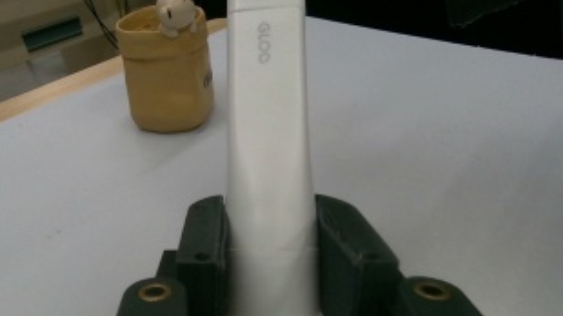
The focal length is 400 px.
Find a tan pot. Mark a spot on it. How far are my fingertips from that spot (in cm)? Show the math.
Where the fingertips would meet: at (261, 233), depth ~ 11.4 cm
Tan pot: at (171, 75), depth ~ 28.8 cm
Ahead = object depth - fingertip depth = 28.8 - 11.4 = 17.4 cm
Right of the fingertips ~ -5.0 cm
Down from the fingertips ~ -10.4 cm
Straight-line distance = sqrt(ahead**2 + right**2 + down**2) = sqrt(17.4**2 + (-5.0)**2 + (-10.4)**2) = 20.9 cm
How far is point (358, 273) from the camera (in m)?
0.065
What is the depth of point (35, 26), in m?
1.290
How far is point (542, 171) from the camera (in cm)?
24.9
